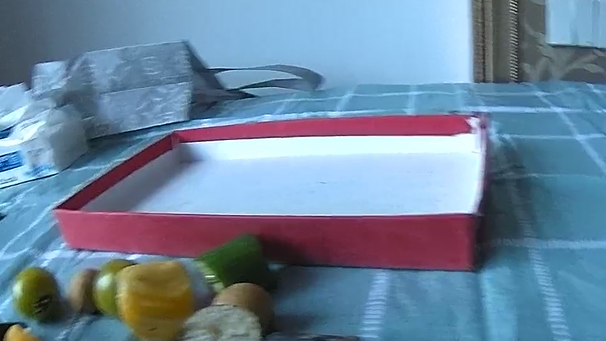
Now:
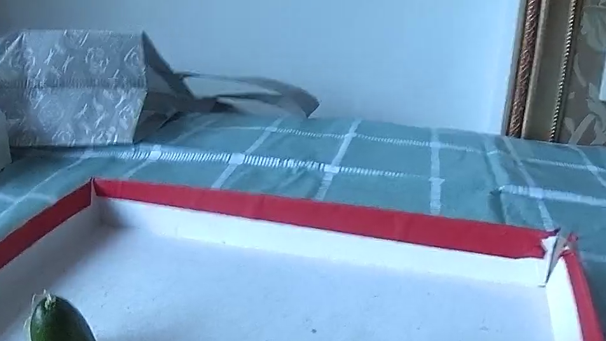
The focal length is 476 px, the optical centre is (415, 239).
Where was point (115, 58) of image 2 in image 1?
[165, 62]
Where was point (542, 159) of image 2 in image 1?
[498, 92]
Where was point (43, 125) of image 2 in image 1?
[112, 119]
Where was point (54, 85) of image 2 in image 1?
[117, 89]
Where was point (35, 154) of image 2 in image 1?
[107, 142]
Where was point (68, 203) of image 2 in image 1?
[157, 147]
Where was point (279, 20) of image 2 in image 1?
[284, 22]
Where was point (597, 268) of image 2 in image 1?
[520, 142]
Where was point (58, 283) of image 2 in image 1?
[157, 190]
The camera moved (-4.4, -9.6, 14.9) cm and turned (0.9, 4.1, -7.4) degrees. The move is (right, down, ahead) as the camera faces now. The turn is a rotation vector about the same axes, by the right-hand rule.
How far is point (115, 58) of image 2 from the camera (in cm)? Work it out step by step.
Match in image 1: (165, 62)
Lens distortion: too large to triangulate
Depth by eye ≈ 38.6 cm
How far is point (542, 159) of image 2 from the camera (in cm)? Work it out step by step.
Match in image 1: (498, 92)
Lens distortion: too large to triangulate
Depth by eye ≈ 51.2 cm
